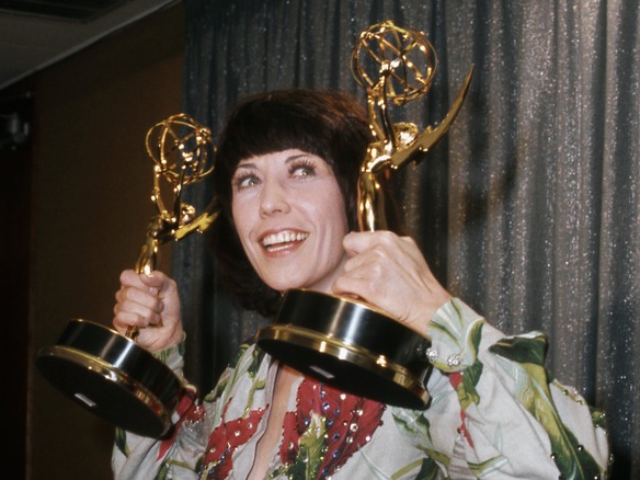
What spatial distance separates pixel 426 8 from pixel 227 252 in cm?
79

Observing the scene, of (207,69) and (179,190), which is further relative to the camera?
(207,69)

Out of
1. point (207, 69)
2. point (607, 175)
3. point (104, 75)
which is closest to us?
point (607, 175)

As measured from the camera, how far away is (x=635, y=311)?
185 cm

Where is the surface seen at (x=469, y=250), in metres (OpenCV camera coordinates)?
(0.30, 0.02, 2.24)

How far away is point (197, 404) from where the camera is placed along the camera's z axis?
186 cm

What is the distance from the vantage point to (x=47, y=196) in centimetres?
451

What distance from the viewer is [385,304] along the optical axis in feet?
3.75

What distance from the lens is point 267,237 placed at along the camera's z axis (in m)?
1.54

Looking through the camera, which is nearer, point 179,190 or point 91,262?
point 179,190

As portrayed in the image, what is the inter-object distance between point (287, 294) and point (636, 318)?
88cm

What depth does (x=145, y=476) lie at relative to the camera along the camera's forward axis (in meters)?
1.79

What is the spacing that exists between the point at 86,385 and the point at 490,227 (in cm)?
95

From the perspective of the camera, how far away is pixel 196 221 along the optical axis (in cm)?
170

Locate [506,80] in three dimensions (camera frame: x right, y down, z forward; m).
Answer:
(0.36, -0.31, 2.17)

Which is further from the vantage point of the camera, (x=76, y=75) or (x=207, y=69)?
(x=76, y=75)

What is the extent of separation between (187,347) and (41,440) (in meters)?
1.52

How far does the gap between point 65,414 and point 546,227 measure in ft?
8.75

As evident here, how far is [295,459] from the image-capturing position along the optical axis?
1467 millimetres

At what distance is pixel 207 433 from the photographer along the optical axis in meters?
1.81

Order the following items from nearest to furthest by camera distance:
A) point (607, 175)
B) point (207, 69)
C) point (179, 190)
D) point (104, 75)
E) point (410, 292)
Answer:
point (410, 292), point (179, 190), point (607, 175), point (207, 69), point (104, 75)

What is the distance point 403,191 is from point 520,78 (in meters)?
0.39

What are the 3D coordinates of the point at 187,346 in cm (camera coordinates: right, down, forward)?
(-38, 31, 323)
